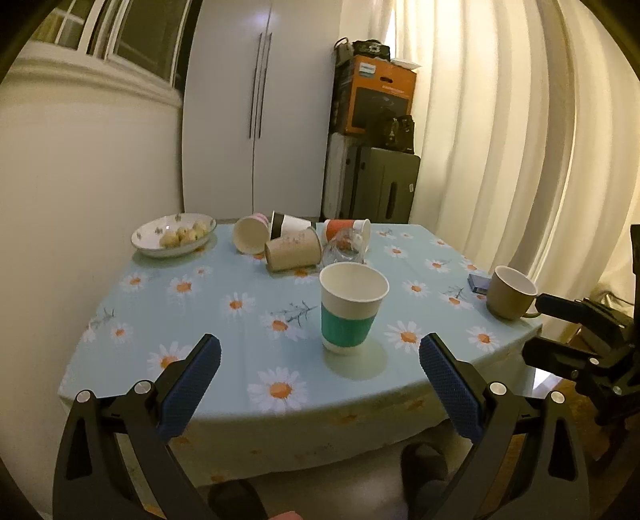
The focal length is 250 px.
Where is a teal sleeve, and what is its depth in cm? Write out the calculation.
Pixel: (348, 329)
Edge pixels: (321, 324), (368, 332)
Apparent span = √((368 − 321)² + (332 − 324)²) = 48 px
Physical span ≈ 5.2 cm
Depth = focal length × physical span ÷ apparent span = 250 × 5.2 ÷ 48 = 27.1 cm
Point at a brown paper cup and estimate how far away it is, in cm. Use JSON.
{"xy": [293, 248], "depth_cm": 40.5}
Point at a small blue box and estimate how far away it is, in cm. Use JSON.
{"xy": [478, 283], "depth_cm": 43.4}
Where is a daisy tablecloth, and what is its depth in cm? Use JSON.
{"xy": [224, 303], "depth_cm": 33.5}
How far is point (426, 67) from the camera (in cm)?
103.6
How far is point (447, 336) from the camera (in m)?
0.316
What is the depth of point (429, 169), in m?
1.229
